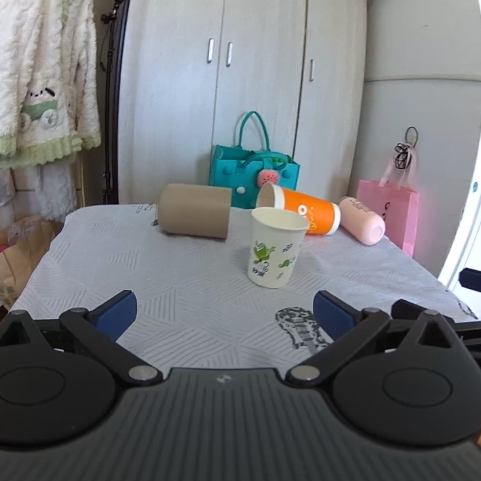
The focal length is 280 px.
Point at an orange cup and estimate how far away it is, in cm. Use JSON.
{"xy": [322, 214], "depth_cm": 44.3}
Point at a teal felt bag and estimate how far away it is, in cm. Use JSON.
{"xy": [236, 167], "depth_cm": 85.7}
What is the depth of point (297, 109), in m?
1.030
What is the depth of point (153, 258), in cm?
35.1
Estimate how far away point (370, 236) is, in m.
0.442
